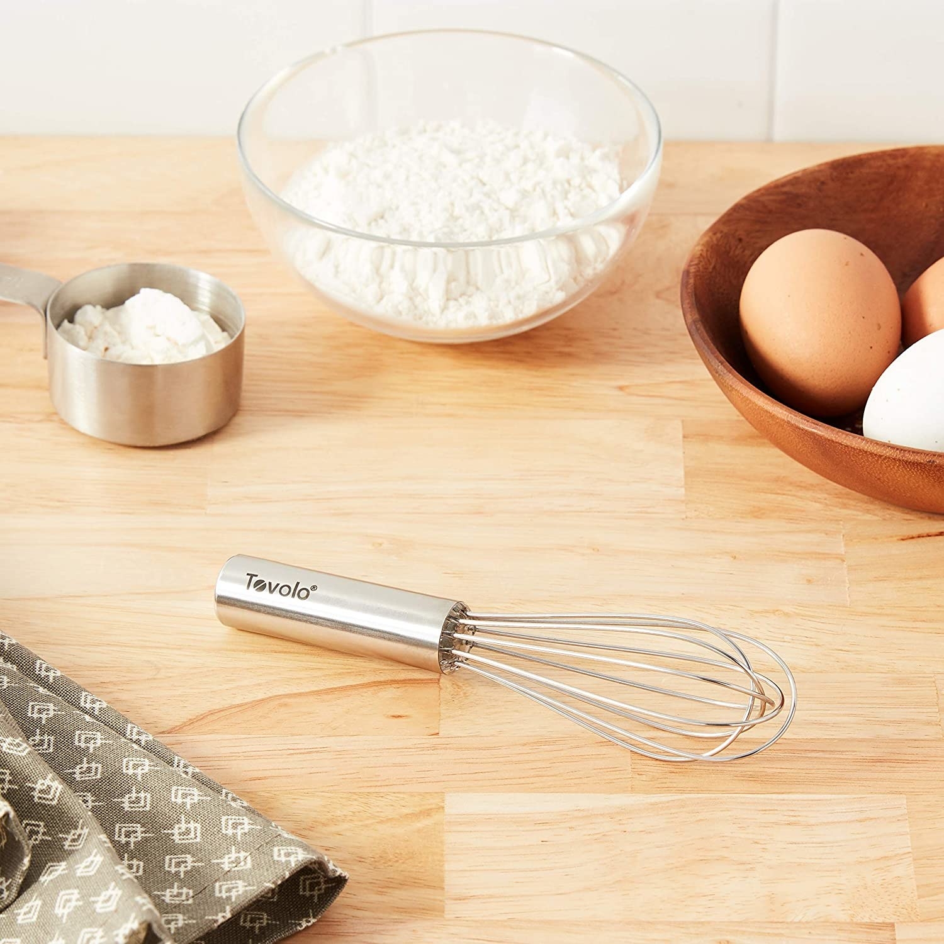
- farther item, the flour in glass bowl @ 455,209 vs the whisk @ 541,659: flour in glass bowl
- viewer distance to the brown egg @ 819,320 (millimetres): 543
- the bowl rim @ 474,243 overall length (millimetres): 136
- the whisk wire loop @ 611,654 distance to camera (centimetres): 52.4
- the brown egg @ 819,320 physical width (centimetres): 4.6
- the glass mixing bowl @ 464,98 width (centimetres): 14.1
